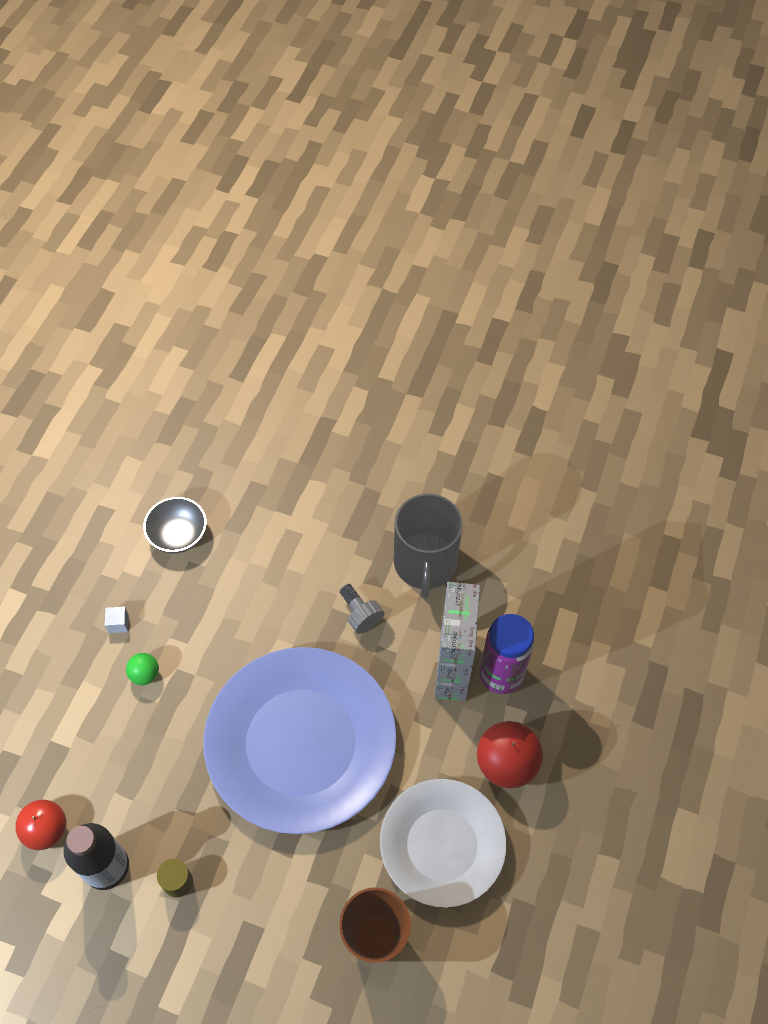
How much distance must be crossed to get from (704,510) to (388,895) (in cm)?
72.7

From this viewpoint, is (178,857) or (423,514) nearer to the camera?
(178,857)

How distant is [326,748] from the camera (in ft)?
4.736

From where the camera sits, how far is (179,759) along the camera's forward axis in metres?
1.439

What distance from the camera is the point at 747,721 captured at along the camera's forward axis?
1469mm

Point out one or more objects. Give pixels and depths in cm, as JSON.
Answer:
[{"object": "box", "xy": [457, 641], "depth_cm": 133.5}, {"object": "mug", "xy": [428, 533], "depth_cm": 160.2}]

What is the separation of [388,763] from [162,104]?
1309 mm

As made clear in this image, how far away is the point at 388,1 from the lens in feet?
7.214

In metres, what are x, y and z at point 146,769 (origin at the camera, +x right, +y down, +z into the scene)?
(-0.305, 0.331, 1.432)

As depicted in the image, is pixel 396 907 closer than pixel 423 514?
Yes

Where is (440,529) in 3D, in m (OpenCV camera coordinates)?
(0.080, 0.025, 1.581)

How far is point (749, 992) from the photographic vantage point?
1305 millimetres

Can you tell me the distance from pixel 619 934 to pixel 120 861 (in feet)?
1.980

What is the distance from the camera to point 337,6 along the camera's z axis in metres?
2.190

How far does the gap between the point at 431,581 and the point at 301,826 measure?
375 mm

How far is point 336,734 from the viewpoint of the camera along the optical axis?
1453 millimetres

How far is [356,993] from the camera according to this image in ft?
4.272

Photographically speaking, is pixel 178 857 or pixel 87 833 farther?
pixel 178 857
